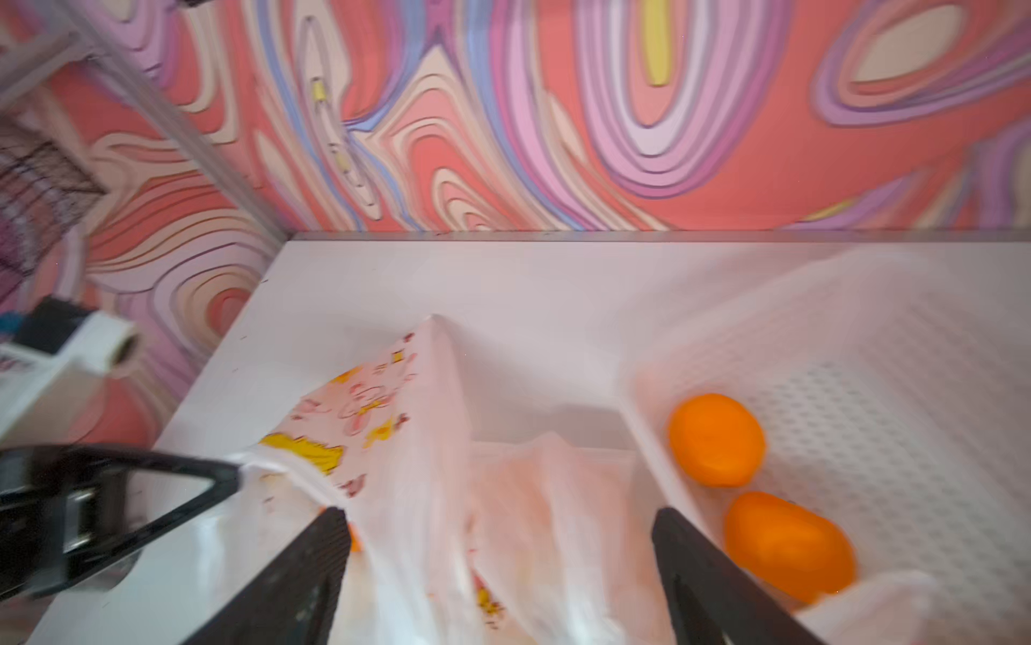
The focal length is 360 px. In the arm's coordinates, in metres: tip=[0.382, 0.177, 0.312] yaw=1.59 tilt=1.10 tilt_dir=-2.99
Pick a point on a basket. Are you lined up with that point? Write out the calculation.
Basket: pixel (893, 363)
Where the gripper would land if it went straight down: (565, 568)
Gap right in the image ≈ 0.287 m
Gap up in the image ≈ 0.143 m
Image right, in the arm's axes = (cos(yaw), sin(yaw)) = (cos(1.59), sin(1.59)) = (-0.019, 1.000)
Image up, in the arm's axes = (-sin(yaw), cos(yaw)) = (-1.000, -0.019)
Move = gap right × image right + gap up × image up = 0.287 × (-0.019, 1.000) + 0.143 × (-1.000, -0.019) = (-0.148, 0.284) m
Goal = tip + move = (0.382, 0.177) + (-0.148, 0.284) = (0.234, 0.461) m
Distance to move = √((-0.148)² + 0.284²) = 0.320 m
Lined up (within 0.02 m)? 0.320 ≥ 0.02, so no
